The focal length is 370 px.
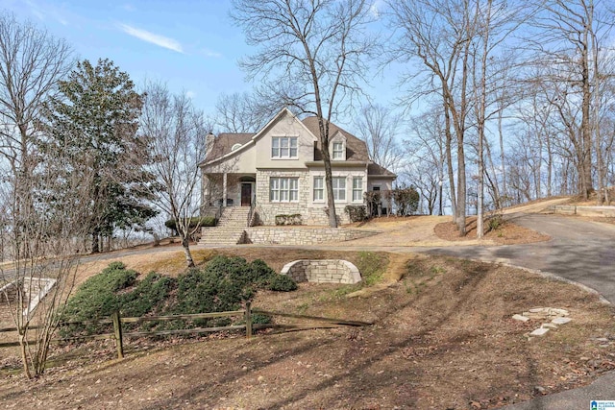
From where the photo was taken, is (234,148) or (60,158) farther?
(234,148)

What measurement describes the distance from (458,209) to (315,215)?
8.99m

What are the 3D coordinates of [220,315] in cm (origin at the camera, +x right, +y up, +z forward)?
(-180, -229, 765)

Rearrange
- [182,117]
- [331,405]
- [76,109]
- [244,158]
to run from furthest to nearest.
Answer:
[244,158]
[76,109]
[182,117]
[331,405]

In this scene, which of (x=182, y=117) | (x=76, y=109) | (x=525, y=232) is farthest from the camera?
(x=76, y=109)

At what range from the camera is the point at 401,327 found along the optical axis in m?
7.45

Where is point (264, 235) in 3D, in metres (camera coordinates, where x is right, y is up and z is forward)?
(-2.29, -1.64, 19.73)

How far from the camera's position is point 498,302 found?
7938 mm

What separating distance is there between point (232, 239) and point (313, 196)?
7204 mm

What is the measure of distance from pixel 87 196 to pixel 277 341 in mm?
4967

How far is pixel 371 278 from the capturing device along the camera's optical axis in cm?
1114

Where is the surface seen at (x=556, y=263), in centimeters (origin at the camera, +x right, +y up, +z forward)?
(672, -158, 995)

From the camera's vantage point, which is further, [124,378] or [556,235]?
[556,235]

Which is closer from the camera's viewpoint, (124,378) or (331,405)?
(331,405)

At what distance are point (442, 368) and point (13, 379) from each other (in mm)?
7680

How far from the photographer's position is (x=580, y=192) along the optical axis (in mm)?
24094

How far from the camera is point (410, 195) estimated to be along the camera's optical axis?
78.7 feet

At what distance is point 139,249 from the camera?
62.1ft

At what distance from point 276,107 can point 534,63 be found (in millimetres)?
12741

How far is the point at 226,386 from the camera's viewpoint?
5133 millimetres

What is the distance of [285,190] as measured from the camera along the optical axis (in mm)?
24484

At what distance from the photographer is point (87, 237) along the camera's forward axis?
26.6 ft

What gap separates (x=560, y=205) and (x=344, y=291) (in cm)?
1728
